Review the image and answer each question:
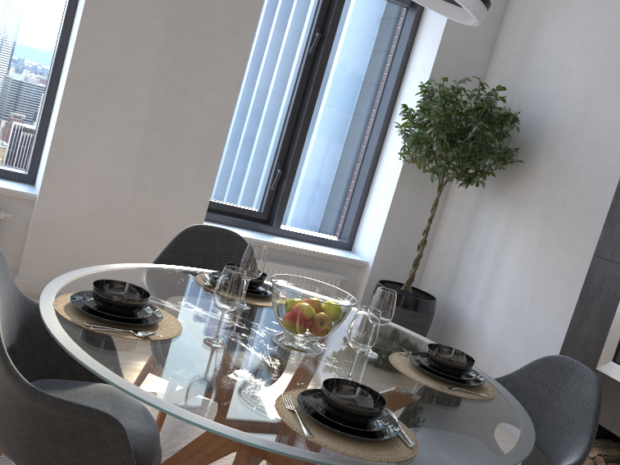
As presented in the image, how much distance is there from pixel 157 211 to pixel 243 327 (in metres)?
2.39

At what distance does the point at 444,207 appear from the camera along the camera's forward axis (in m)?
5.34

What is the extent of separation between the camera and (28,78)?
14.6 ft

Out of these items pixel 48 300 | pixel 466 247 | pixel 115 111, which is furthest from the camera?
pixel 466 247

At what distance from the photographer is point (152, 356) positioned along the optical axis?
182 cm

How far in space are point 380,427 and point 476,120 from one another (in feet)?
9.80

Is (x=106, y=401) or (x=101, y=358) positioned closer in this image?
(x=101, y=358)

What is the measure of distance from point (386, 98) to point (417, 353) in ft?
10.6

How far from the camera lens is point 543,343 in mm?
4252

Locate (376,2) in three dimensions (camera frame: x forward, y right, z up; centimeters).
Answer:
(523, 48, 166)

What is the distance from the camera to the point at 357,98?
5.36m

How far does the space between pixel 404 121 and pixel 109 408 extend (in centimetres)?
356

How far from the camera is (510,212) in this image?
4.71 meters

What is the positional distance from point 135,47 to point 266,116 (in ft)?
3.87

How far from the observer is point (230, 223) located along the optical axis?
5071mm

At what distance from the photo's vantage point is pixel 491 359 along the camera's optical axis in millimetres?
4607

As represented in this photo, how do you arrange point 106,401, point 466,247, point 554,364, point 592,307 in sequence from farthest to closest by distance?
point 466,247
point 592,307
point 554,364
point 106,401

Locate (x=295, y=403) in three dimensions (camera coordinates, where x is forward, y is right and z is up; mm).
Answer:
(1775, -35, -417)

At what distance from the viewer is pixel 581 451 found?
7.56 ft

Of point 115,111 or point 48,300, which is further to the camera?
point 115,111

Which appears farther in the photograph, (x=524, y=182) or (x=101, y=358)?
(x=524, y=182)

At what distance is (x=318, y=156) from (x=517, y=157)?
143 centimetres

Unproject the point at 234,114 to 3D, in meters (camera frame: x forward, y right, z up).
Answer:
(5.02, -0.52, 0.82)
